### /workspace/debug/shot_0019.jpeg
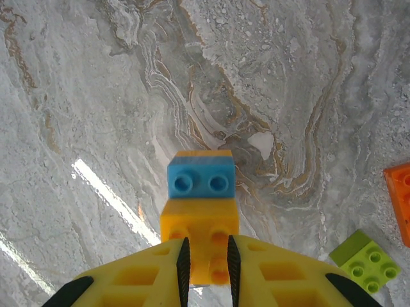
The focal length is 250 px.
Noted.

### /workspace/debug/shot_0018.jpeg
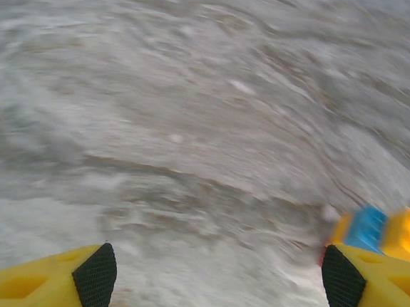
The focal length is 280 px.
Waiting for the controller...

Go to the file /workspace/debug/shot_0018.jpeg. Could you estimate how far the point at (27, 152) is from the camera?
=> 254 mm.
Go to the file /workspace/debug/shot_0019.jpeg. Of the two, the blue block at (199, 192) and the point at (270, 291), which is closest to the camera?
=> The point at (270, 291).
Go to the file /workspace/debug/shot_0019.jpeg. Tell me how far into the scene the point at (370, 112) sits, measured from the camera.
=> 187 mm.
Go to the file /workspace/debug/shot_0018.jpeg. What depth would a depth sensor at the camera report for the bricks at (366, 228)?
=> 197 mm.
